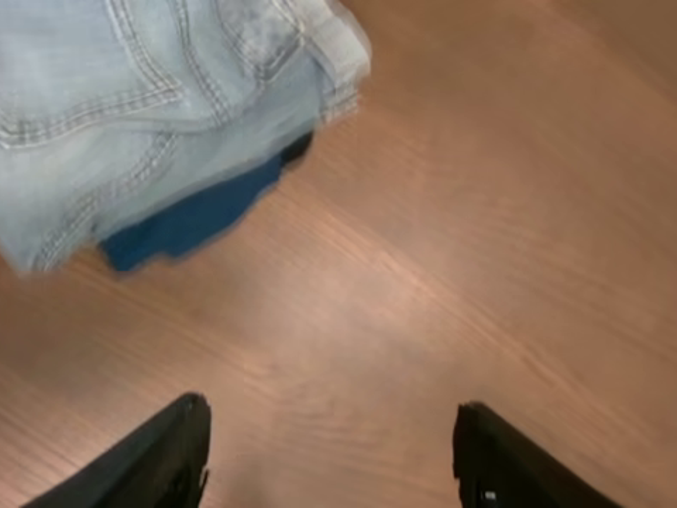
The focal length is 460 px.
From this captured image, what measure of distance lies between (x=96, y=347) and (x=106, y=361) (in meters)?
0.016

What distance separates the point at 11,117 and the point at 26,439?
28.1 cm

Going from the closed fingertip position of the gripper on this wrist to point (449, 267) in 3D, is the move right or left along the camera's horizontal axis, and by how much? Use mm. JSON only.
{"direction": "right", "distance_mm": 120}

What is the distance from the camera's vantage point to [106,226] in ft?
1.015

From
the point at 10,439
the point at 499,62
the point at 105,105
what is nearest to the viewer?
the point at 105,105

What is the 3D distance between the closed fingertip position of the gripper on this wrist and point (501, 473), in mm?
36

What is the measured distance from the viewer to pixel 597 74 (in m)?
0.553

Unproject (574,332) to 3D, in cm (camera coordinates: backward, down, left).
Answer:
(-52.1, 8.9, -27.0)

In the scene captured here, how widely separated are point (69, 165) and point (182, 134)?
7.2 centimetres

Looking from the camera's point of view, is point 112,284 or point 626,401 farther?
point 626,401

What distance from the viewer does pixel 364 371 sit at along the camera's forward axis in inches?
18.26

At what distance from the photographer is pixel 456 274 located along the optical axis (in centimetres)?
49.3

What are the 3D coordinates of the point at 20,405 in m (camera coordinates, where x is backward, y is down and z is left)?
(-0.394, 0.132, 0.277)

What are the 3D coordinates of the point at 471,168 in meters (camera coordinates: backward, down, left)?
(-0.506, -0.094, -0.147)

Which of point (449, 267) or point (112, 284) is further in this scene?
point (449, 267)

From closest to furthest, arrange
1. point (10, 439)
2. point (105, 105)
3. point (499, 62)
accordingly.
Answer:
point (105, 105)
point (10, 439)
point (499, 62)

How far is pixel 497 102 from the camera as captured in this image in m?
0.519

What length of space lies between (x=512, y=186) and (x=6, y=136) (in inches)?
18.30

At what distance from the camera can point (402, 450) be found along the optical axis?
46.7 centimetres

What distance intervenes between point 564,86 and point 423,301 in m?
0.311

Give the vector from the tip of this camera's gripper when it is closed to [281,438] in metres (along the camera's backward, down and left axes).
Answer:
(-0.346, 0.144, 0.054)

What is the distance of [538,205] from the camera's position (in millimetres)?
522

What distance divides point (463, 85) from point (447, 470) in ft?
1.367

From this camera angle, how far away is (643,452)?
0.531 m

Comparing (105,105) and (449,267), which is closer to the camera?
(105,105)

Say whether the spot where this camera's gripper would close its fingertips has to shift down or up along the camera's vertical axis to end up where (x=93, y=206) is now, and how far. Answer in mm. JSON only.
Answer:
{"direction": "up", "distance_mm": 65}

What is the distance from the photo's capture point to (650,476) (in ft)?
1.742
